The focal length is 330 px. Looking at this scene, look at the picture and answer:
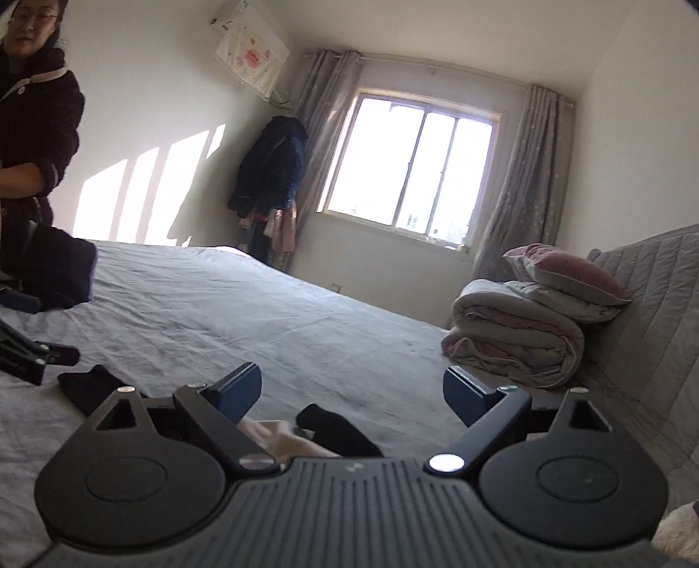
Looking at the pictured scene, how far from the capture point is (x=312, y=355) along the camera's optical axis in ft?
2.455

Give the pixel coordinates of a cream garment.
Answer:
(280,439)

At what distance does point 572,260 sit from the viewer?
0.932 metres

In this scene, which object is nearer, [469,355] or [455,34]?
[469,355]

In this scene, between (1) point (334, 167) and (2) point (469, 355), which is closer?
(2) point (469, 355)

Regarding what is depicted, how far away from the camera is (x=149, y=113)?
61.56 inches

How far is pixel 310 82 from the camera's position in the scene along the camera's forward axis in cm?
269.3

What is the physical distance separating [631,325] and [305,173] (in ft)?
8.818

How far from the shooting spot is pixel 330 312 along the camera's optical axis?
1240 mm

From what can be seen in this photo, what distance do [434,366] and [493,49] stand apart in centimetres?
257.0

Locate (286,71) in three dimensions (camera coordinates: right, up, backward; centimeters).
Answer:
(-63.7, 208.5, -256.5)

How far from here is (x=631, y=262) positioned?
2.986 feet

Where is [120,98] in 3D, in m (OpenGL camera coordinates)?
(-1.382, 1.135, -1.302)

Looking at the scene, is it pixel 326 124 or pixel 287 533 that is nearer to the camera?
pixel 287 533

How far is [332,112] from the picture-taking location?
8.758 ft

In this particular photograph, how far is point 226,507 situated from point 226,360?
0.575 m

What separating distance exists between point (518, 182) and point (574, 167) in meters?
0.526

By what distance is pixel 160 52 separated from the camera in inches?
54.00
